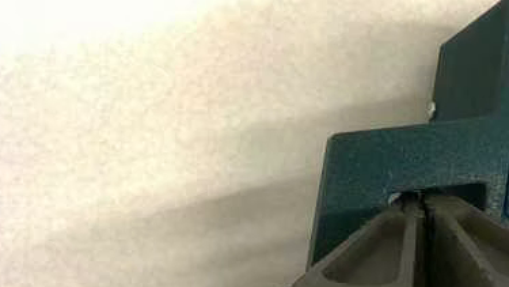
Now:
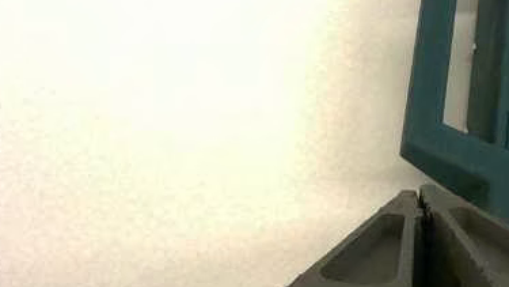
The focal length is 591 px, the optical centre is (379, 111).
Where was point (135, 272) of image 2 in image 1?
out of view
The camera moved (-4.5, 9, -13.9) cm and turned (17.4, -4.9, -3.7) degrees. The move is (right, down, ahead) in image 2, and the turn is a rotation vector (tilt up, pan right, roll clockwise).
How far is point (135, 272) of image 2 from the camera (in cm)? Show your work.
Match in image 1: out of view, so can't triangulate
Depth ≈ 29.1 cm
